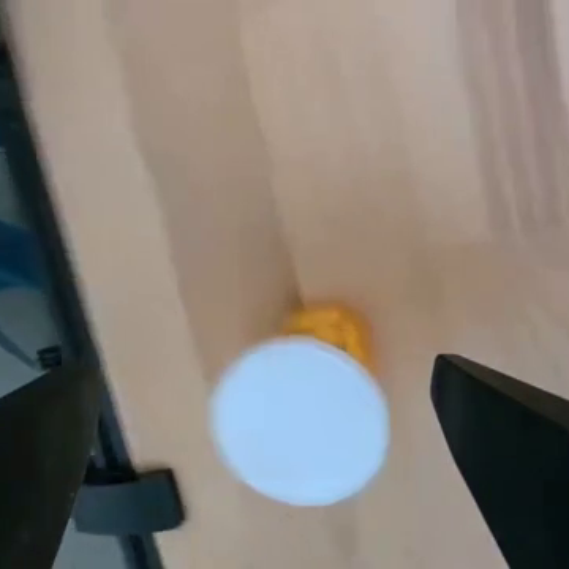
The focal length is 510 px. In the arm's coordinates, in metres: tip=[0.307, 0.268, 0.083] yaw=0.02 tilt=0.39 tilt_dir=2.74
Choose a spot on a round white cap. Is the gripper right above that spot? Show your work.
Round white cap: pixel (301, 414)
Where the gripper would land: (289, 342)
Offset right in the picture: about 0.004 m
Offset up in the picture: about -0.020 m
Picture right, in the arm's axes = (cos(yaw), sin(yaw)) = (cos(0.02), sin(0.02)) = (1.000, 0.020)
Picture up, in the arm's axes = (-sin(yaw), cos(yaw)) = (-0.020, 1.000)
Move = offset right * picture right + offset up * picture up = 0.004 * (1.000, 0.020) + (-0.020) * (-0.020, 1.000) = (0.004, -0.020) m
Goal = tip + move = (0.307, 0.268) + (0.004, -0.020) = (0.311, 0.248) m
Length of the move = sqrt(0.004^2 + (-0.020)^2) = 0.02040 m
Lined up (within 0.02 m)? 0.02040 >= 0.02, so no
